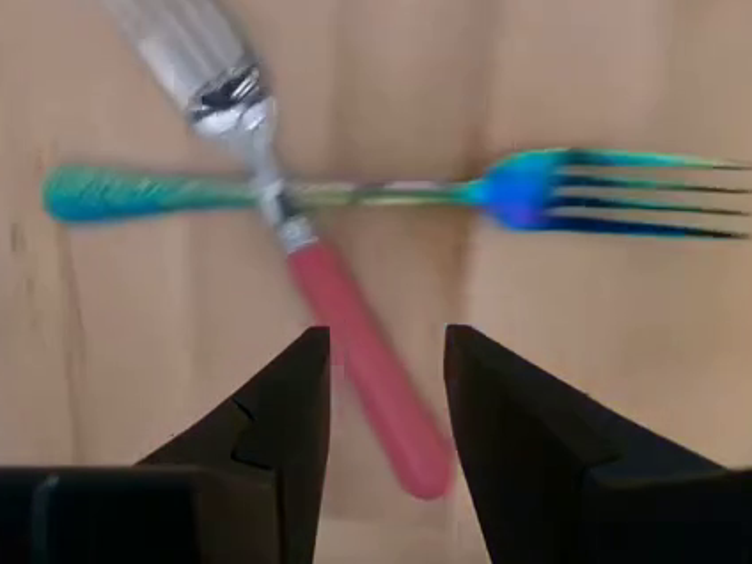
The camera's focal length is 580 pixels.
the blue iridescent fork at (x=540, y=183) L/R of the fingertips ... right
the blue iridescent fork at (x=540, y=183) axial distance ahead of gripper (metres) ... 0.068
